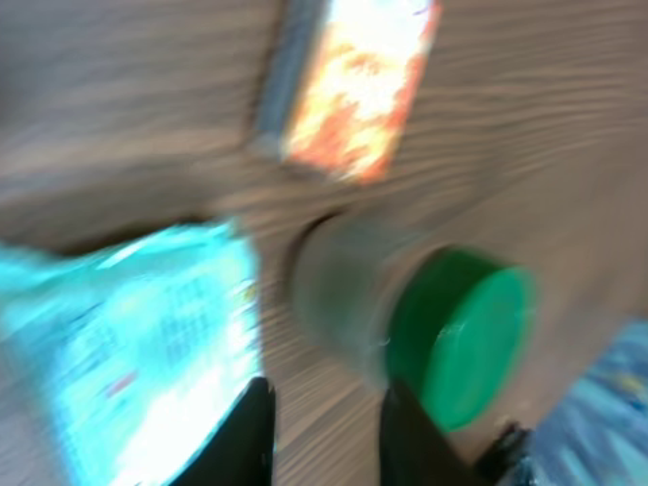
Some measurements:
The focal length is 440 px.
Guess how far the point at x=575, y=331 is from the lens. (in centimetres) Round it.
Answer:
53 cm
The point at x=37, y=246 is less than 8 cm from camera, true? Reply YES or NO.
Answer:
NO
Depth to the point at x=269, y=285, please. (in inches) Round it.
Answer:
8 in
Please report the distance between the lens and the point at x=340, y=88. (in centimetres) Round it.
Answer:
16 cm
